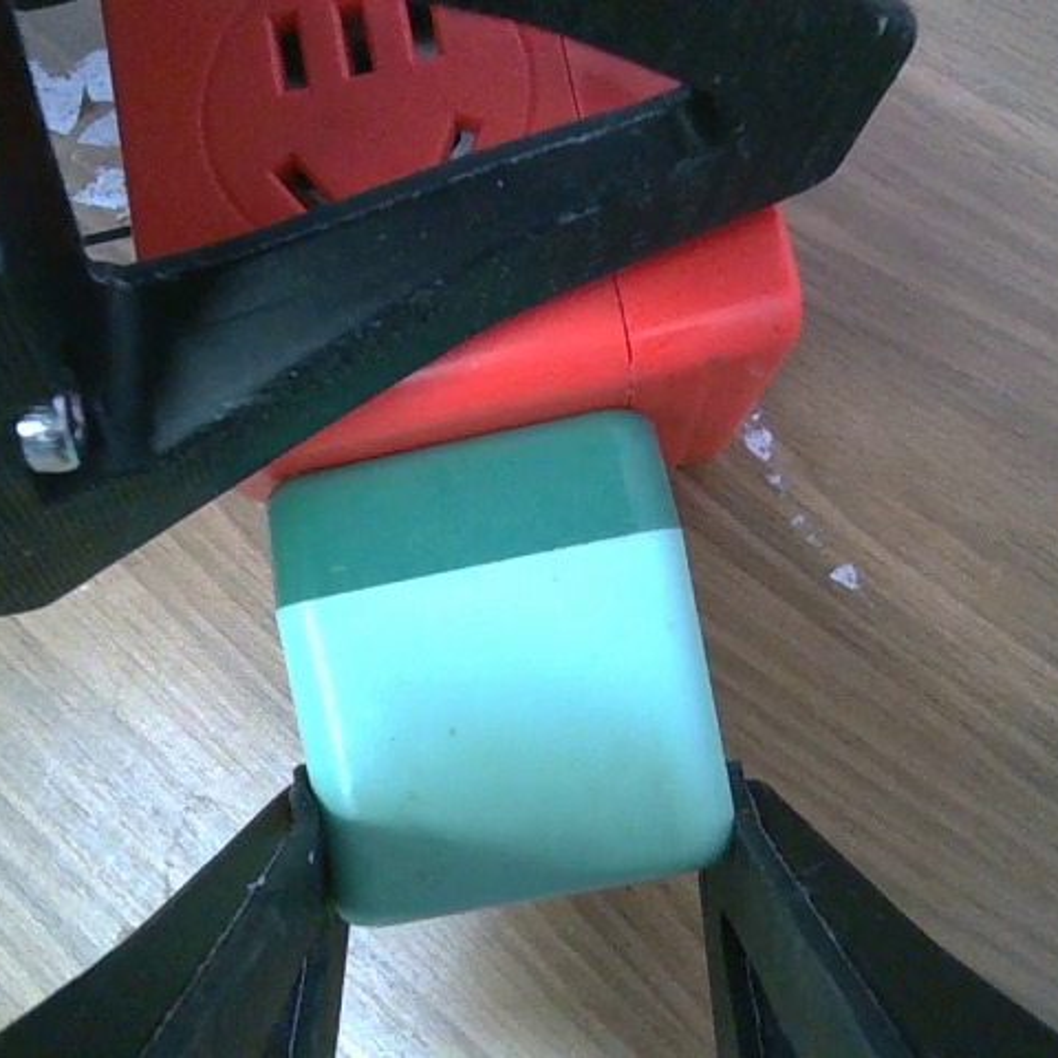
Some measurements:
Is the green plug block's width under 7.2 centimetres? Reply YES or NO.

YES.

